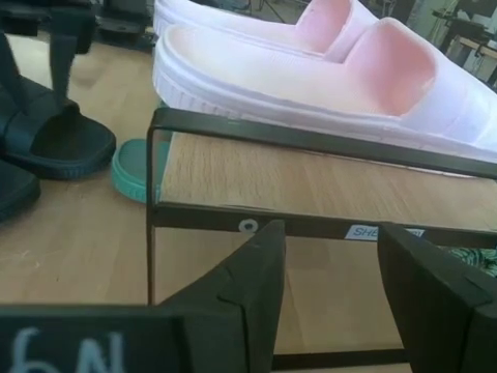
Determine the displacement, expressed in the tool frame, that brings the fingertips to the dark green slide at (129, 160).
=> Using the gripper's own axes, the move from the fingertips to the dark green slide at (129, 160) is 17.5 centimetres to the left, 3.9 centimetres down and 22.9 centimetres forward.
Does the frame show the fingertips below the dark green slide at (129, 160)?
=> Yes.
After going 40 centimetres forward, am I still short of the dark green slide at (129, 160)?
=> no
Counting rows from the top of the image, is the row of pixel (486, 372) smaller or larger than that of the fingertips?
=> The row number is larger for pixel (486, 372).
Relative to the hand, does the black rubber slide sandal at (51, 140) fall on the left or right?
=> Left, no doubt.
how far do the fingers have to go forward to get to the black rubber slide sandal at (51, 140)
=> 21.7 centimetres.
